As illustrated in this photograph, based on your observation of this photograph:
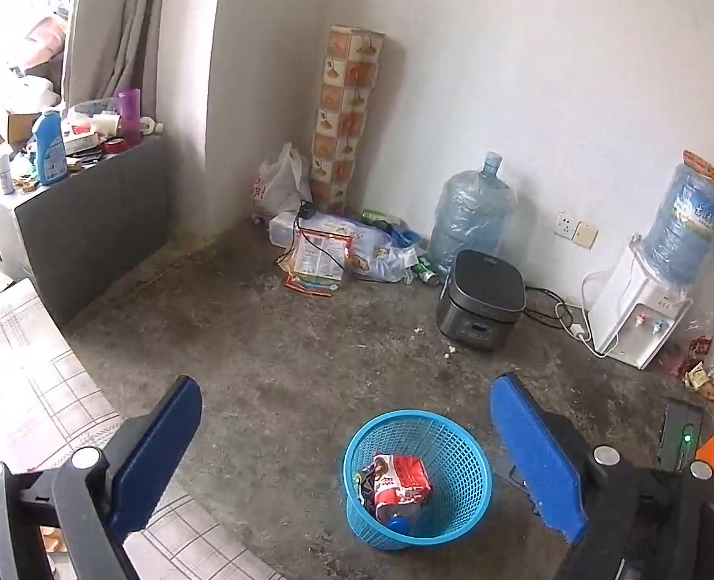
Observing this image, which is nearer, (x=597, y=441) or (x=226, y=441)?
(x=226, y=441)

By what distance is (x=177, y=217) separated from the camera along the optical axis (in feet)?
4.29

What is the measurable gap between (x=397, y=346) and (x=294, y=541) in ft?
2.05

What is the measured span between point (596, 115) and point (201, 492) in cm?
162.1

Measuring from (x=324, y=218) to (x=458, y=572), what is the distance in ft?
3.94

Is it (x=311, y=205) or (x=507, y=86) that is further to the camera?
(x=311, y=205)

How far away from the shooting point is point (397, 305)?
1246mm

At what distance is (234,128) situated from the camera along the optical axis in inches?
46.52

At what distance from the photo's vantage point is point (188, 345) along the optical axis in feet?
3.11

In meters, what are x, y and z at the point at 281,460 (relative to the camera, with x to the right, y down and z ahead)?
(-0.161, 0.370, 0.756)

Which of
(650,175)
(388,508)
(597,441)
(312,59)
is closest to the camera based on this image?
(388,508)

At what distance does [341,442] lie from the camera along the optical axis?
0.82 m

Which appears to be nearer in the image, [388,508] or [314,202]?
[388,508]

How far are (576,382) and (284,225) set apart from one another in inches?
44.96

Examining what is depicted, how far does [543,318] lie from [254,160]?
4.111 ft

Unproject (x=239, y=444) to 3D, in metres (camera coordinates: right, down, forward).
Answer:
(-0.256, 0.341, 0.763)

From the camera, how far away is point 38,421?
0.24 meters

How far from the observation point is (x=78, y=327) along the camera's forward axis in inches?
34.82

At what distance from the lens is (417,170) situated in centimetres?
148.4

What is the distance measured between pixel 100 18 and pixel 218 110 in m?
0.57

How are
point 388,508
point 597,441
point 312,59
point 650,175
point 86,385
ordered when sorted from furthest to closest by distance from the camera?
point 312,59 > point 650,175 > point 597,441 > point 388,508 > point 86,385

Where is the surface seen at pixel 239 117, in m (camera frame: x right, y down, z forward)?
(-0.402, -0.590, 1.176)

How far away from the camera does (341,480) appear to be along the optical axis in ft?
2.45
